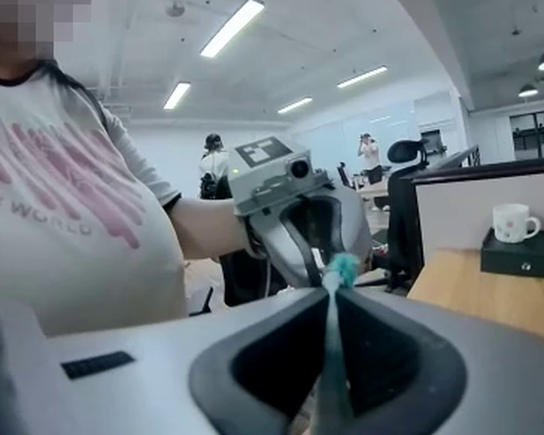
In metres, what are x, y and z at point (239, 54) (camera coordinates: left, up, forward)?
(0.824, 3.170, 3.830)

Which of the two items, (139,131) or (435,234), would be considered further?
(139,131)

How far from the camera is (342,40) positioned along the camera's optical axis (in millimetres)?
3499

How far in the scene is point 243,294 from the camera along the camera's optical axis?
1255 millimetres

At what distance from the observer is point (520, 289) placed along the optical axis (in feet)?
1.012

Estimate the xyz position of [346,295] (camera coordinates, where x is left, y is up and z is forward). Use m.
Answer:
(-0.034, -0.038, 0.102)

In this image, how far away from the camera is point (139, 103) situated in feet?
15.411

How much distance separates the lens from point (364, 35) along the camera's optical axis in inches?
127.80

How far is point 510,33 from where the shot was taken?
5.493ft

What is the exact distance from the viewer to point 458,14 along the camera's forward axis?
181.9 centimetres

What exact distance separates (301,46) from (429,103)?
10.493 feet

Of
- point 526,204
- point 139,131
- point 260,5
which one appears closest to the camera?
point 526,204

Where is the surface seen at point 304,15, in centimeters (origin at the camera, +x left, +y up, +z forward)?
(-34.9, 332.7, 279.9)

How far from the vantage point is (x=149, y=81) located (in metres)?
4.220

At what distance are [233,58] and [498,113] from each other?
6.632 m

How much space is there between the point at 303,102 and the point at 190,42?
340.5cm

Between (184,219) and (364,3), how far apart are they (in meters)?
4.245

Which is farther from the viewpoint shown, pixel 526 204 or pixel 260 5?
pixel 260 5

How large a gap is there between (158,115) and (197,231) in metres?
5.771

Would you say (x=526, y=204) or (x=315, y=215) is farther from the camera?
(x=526, y=204)

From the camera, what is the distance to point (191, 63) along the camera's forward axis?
390.2 centimetres

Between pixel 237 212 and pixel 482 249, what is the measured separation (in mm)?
610

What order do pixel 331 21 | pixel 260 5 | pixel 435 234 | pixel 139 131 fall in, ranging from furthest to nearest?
pixel 139 131 > pixel 331 21 > pixel 260 5 > pixel 435 234
